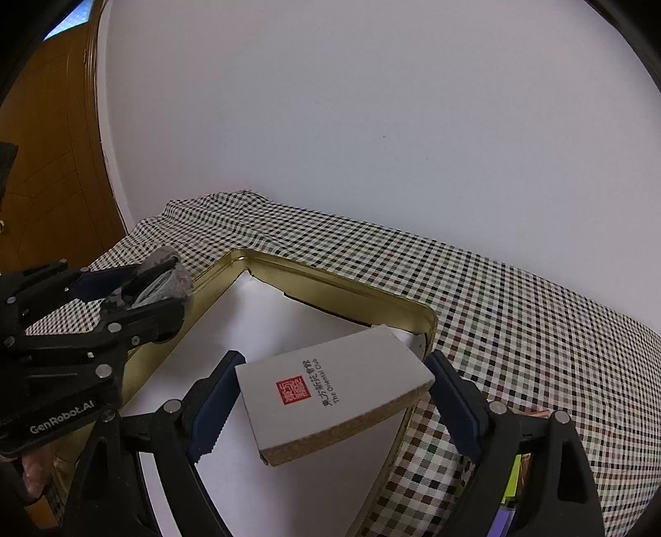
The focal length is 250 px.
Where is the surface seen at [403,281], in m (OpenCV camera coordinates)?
(0.094, 0.004, 0.338)

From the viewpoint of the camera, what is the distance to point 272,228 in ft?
1.465

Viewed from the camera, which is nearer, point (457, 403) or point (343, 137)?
point (457, 403)

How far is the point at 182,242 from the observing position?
1.391 ft

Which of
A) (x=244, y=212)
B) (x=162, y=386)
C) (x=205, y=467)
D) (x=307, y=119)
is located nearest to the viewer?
(x=205, y=467)

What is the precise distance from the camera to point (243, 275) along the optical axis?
13.37 inches

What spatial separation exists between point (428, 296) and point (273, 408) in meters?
0.275

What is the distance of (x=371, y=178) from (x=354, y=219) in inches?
3.44

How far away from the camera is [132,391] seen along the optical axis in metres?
0.187

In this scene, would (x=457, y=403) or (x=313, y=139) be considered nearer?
(x=457, y=403)

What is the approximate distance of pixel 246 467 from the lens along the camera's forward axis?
0.515 feet

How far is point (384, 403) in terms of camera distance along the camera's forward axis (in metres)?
0.086

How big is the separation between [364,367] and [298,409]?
0.033m

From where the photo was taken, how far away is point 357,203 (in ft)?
1.473

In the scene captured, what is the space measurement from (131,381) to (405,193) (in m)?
0.466

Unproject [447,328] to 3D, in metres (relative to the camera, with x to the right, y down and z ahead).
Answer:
(0.132, 0.058, 0.273)

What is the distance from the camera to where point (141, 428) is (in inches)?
2.16

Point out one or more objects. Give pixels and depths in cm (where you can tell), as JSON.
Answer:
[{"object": "white cork-backed coaster", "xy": [335, 384], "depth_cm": 9.3}, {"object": "shoe", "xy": [170, 277]}, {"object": "wooden door", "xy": [46, 157]}]
